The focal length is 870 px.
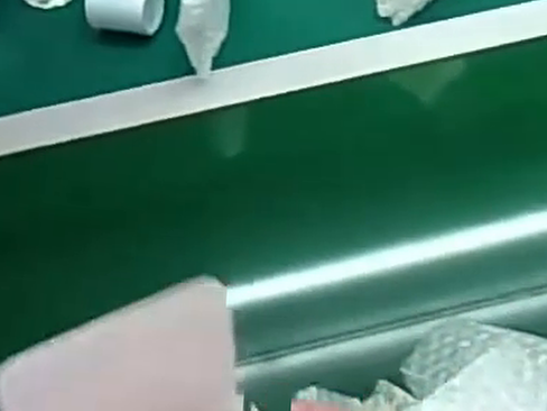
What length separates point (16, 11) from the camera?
0.866 m

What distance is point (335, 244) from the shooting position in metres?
1.156

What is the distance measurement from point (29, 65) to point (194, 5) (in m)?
0.258

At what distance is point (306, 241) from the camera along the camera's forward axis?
1.150m

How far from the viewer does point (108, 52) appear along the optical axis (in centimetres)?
91.4

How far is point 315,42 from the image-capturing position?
0.849m

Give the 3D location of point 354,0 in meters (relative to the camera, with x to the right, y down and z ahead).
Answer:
(0.079, -0.200, 0.837)

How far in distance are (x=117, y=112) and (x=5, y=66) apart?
151 mm

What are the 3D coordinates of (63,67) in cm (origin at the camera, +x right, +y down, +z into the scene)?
(-21.8, -14.3, 90.0)

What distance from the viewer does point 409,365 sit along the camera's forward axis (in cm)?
56.1

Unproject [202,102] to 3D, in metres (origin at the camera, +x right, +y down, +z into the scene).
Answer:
(-0.065, -0.094, 0.789)

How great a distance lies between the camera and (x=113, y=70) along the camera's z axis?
0.918 m

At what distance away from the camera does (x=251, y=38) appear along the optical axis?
0.870 meters

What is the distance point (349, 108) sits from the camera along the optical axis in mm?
955
